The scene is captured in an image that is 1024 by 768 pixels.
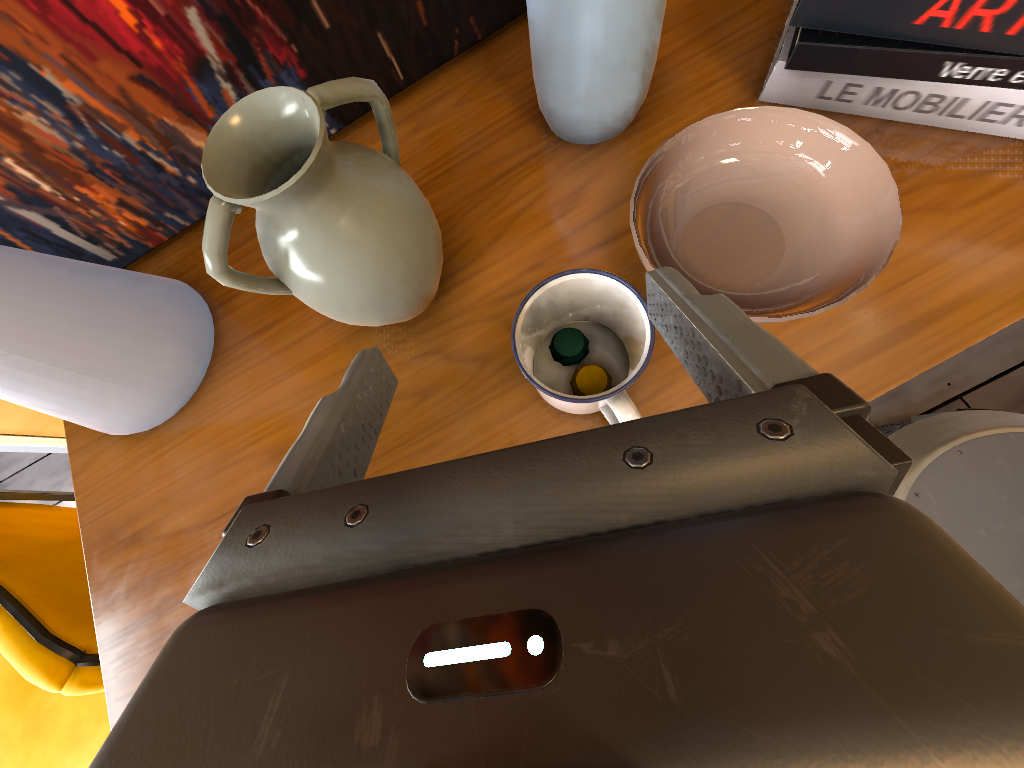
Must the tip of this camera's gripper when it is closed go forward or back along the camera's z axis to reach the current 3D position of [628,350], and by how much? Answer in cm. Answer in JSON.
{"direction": "forward", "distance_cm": 13.9}

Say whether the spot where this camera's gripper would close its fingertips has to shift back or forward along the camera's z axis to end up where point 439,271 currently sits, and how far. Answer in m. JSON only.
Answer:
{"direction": "forward", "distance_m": 0.149}

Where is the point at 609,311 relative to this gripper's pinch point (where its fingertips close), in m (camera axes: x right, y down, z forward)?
(0.074, -0.033, 0.122)

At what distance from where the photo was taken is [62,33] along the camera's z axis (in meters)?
0.27

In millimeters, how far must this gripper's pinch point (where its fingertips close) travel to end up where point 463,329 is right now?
186

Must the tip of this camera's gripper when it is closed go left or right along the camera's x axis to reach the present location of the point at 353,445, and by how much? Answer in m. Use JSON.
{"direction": "left", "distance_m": 0.052}

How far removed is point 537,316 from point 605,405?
83 millimetres

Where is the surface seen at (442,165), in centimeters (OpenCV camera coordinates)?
(-7.1, -22.4, 37.4)

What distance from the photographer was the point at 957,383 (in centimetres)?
90.4

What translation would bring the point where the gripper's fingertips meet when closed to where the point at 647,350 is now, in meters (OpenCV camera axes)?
(0.082, 0.002, 0.069)

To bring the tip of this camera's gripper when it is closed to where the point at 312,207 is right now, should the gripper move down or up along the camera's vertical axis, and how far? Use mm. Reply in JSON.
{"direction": "up", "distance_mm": 81}

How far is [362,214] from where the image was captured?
22.6cm

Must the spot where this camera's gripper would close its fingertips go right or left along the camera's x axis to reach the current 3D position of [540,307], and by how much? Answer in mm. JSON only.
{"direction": "right", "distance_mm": 21}

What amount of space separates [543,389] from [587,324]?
0.11 metres

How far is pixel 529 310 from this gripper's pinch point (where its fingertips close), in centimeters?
9.9

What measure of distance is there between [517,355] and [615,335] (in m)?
0.11

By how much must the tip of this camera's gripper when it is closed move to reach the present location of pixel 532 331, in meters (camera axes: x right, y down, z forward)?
(0.016, -0.018, 0.125)

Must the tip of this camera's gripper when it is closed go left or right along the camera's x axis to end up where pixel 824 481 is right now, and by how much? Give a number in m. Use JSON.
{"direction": "right", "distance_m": 0.042}

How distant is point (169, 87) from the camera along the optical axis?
318mm

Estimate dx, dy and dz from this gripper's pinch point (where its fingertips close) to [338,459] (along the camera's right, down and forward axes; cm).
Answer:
(-5.3, 4.5, -4.0)
